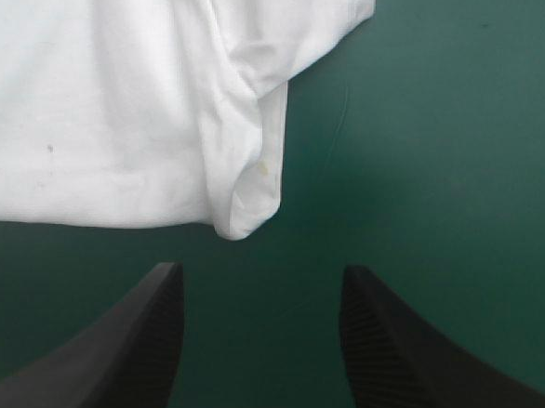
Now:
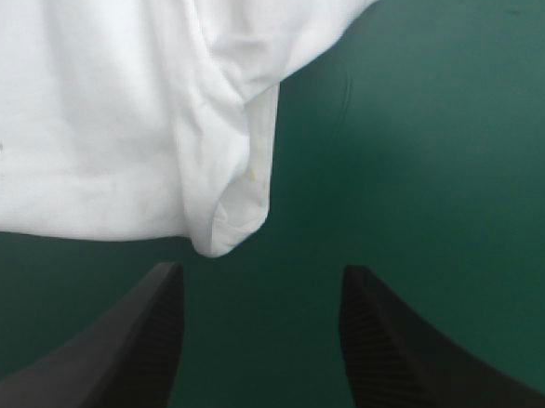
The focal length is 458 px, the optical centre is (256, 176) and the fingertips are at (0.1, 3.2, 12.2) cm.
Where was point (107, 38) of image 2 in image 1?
[144, 52]
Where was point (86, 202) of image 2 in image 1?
[122, 194]
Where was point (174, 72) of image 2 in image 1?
[199, 75]
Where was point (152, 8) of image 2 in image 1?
[181, 27]
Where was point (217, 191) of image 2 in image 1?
[236, 172]
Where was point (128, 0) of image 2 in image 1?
[163, 21]
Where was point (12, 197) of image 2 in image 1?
[58, 192]
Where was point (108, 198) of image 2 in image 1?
[140, 190]
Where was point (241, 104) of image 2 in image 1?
[255, 99]
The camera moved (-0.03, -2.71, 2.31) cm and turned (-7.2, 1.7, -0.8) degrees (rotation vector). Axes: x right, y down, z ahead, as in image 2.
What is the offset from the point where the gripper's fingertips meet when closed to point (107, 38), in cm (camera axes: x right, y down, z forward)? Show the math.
Match in image 1: (144, 52)
Lens distortion: small
Corrected for the turn = (144, 52) rotated by (7.2, -1.7, 0.8) degrees = (126, -15)
Shift in y = -15 − 38 = -53 px
Pixels from centre = -15 − 176 = -191 px
Depth = (focal length × move down − pixels from centre × move ahead) ÷ shift = (458 × (-2.71) − (-191) × 2.31) ÷ (-53) = (-1241.18 − (-441.21)) ÷ (-53) = -799.97 ÷ (-53) = 15.1 cm
Right of the camera = (x − centre x) × depth ÷ focal length = (107 − 256) × 15.1 ÷ 458 = -4.9 cm
Down from the camera = (y − centre y) × depth ÷ focal length = (38 − 176) × 15.1 ÷ 458 = -4.5 cm
From the fingertips = (right, down, depth) − fingertips = (-4.9, -4.5, 15.1) − (0.1, 3.2, 12.2) = (-5.0, -7.7, 2.9) cm
Between the fingers? no
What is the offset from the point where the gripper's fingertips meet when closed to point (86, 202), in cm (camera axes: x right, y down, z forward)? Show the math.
Match in image 1: (122, 194)
Lens distortion: small
Corrected for the turn = (122, 194) rotated by (7.2, -1.7, 0.8) degrees = (107, 134)
Shift in y = 134 − 202 = -68 px
Pixels from centre = 134 − 176 = -42 px
Depth = (focal length × move down − pixels from centre × move ahead) ÷ shift = (458 × (-2.71) − (-42) × 2.31) ÷ (-68) = (-1241.18 − (-97.02)) ÷ (-68) = -1144.16 ÷ (-68) = 16.8 cm
Right of the camera = (x − centre x) × depth ÷ focal length = (86 − 256) × 16.8 ÷ 458 = -6.2 cm
Down from the camera = (y − centre y) × depth ÷ focal length = (202 − 176) × 16.8 ÷ 458 = 1.0 cm
From the fingertips = (right, down, depth) − fingertips = (-6.2, 1.0, 16.8) − (0.1, 3.2, 12.2) = (-6.3, -2.2, 4.6) cm
Between the fingers? no
